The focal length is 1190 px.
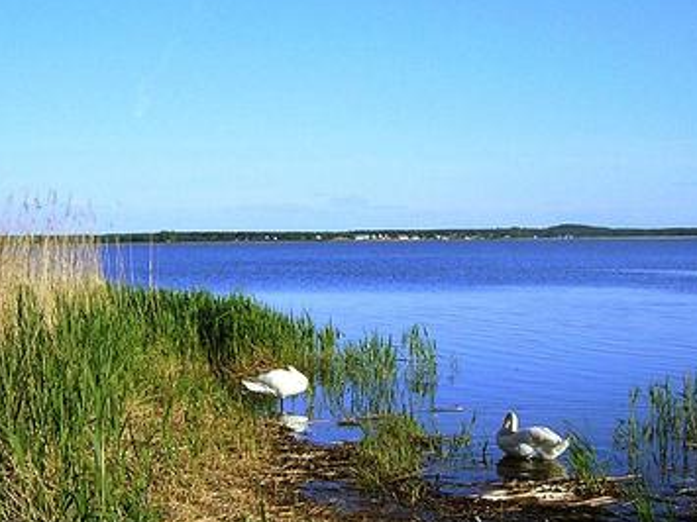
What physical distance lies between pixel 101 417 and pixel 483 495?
3.38 metres

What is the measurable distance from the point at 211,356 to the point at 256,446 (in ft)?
17.3

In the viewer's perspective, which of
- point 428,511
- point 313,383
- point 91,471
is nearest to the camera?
point 91,471

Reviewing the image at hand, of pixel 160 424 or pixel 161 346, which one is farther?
pixel 161 346

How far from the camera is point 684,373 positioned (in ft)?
55.1

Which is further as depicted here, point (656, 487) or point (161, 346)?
point (161, 346)

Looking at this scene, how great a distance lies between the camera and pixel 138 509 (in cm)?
603

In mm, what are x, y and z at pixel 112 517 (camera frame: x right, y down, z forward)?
(-1071, 1168, 5455)

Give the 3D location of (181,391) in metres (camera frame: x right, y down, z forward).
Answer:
(-1.44, 1.14, 10.43)

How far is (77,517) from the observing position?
5.90 m

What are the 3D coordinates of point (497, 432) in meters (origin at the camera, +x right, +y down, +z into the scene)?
(1.45, 1.67, 11.45)

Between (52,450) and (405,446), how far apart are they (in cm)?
403

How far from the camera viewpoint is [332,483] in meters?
9.41

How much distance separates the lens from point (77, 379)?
7.16 metres

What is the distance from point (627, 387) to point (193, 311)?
5756mm

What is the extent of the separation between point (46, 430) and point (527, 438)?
4837 millimetres

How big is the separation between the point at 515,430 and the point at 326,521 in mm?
3112

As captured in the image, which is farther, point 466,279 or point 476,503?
point 466,279

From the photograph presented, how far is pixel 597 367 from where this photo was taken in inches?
694

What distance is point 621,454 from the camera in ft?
35.4

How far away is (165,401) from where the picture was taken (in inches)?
387

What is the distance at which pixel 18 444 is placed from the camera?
6.03 meters

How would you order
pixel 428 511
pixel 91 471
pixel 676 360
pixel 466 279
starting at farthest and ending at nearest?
pixel 466 279 > pixel 676 360 > pixel 428 511 > pixel 91 471
